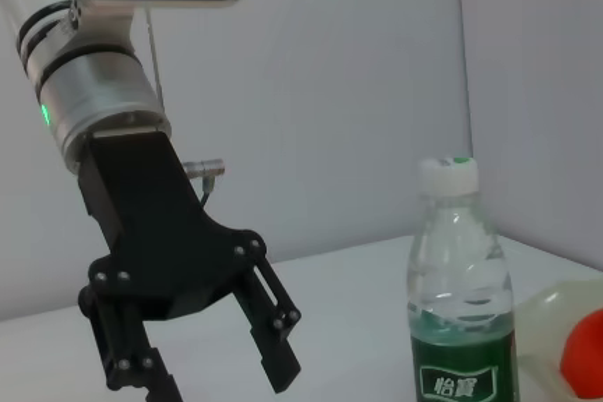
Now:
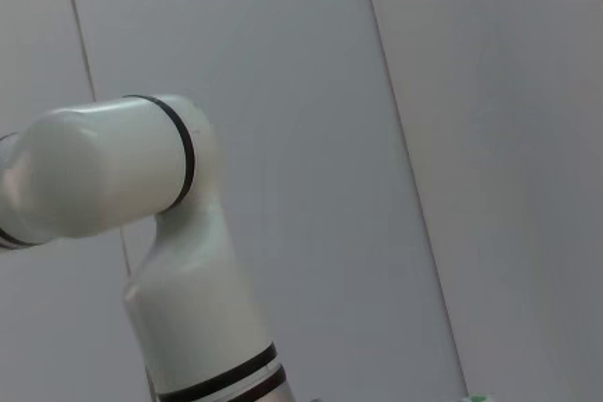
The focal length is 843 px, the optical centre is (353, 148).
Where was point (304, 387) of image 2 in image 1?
[312, 126]
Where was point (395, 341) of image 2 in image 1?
[409, 95]
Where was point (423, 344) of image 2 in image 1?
[436, 102]
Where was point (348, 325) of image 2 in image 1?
[363, 73]
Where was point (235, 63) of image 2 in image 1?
out of view
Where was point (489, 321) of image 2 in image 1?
[505, 89]
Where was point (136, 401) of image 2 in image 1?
hidden
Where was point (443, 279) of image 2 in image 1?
[467, 41]
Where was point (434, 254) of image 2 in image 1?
[463, 14]
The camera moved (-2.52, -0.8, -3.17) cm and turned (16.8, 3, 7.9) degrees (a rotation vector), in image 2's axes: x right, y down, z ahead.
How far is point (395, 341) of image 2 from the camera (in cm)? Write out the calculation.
In image 1: (409, 95)
Lens distortion: small
With the camera's turn undone = (409, 95) rotated by (-16.8, -3, -7.9) degrees = (375, 340)
Shift in x = 375 - 395 = -20 px
Pixels from centre = 375 - 353 = 22 px
Depth = (focal length * move right - pixels from centre * move ahead) / shift = (843 * (-2.52) - 22 * (-3.17)) / (-20) = (-2124.36 - (-69.74)) / (-20) = -2054.62 / (-20) = 102.7 cm
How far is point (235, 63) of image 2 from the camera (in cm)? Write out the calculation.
In image 1: out of view, so can't triangulate
Depth by eye ≈ 99.4 cm
